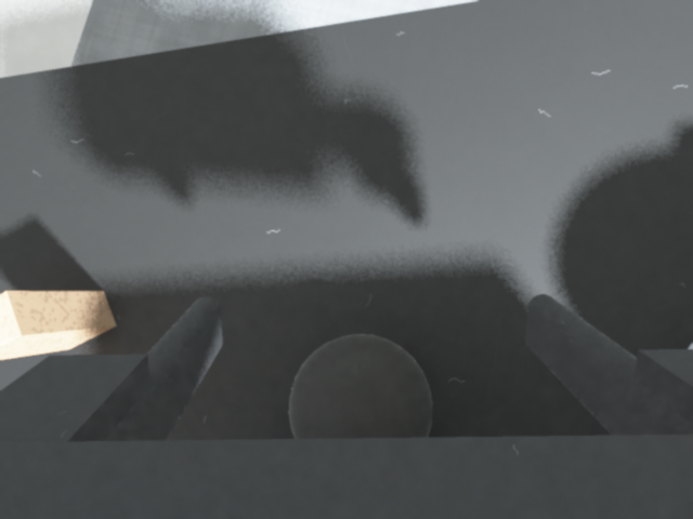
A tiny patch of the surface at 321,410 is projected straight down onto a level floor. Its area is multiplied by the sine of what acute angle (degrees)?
67
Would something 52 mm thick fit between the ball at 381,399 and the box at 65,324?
yes
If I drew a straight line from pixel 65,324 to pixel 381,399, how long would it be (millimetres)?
145
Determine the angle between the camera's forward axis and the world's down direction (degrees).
11
